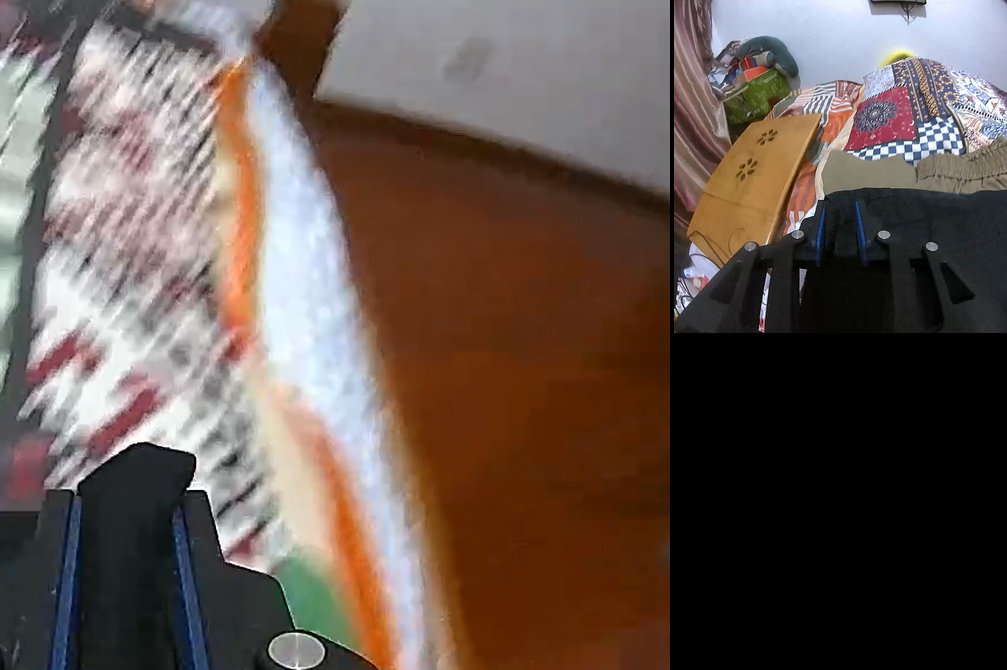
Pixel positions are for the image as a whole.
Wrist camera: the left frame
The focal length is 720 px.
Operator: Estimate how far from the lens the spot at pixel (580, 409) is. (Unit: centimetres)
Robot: The spot at pixel (580, 409) sits about 117.2cm away.
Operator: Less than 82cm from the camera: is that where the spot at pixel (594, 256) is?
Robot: No.
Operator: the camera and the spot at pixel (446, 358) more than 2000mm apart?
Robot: No.
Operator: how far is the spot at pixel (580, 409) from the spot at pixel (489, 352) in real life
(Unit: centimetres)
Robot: Roughly 18.8cm.
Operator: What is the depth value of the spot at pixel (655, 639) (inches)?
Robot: 35.7in.
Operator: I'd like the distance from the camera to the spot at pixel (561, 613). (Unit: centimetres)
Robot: Around 88.2cm.
